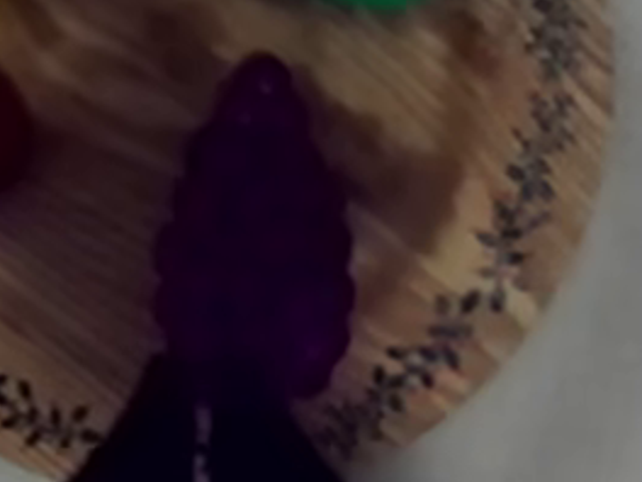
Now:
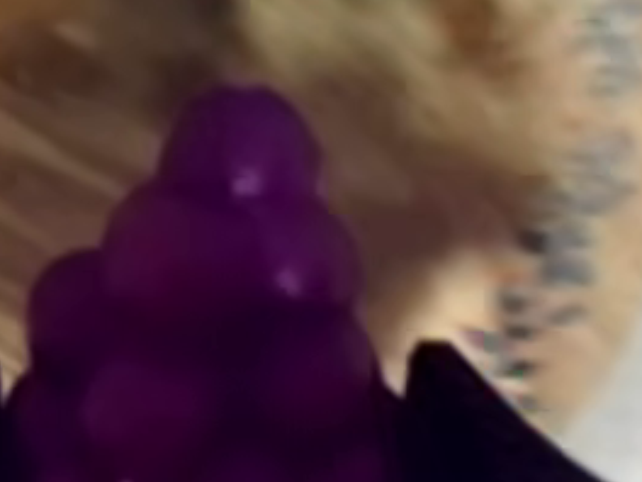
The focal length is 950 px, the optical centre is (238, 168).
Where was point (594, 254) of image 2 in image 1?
[552, 180]
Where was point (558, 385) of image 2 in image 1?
[537, 272]
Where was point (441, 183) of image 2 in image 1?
[451, 139]
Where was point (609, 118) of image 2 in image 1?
[553, 91]
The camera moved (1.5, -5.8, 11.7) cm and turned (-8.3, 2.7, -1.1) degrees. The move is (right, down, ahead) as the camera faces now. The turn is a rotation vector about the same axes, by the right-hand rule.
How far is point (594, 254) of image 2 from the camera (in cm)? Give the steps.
Same point in image 1: (552, 180)
Lens distortion: too large to triangulate
Depth by eye ≈ 19.4 cm
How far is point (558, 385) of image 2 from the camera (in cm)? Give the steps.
Same point in image 1: (537, 272)
Lens distortion: too large to triangulate
Depth by eye ≈ 20.2 cm
